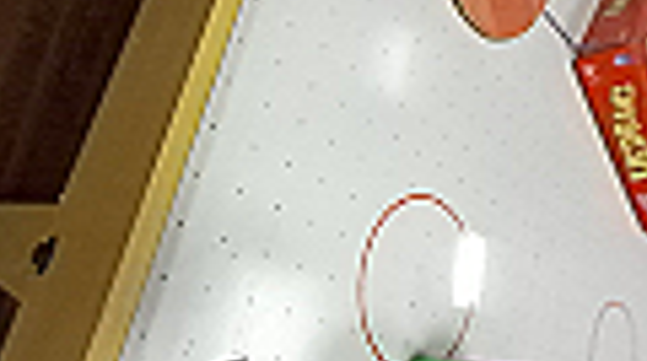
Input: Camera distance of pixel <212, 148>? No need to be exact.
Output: About 245 mm.
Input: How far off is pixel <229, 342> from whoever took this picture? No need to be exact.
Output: That's 245 mm.
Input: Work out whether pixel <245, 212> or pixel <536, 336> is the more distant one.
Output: Pixel <536, 336>, I'd say.
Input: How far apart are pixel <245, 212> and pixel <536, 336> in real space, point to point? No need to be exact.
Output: 318 mm
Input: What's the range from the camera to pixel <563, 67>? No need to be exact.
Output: It's about 509 mm away.
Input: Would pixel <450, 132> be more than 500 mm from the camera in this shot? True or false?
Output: false
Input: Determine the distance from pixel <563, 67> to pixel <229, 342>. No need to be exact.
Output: Somewhere around 443 mm.
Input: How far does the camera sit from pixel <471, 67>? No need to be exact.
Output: The depth is 401 mm.
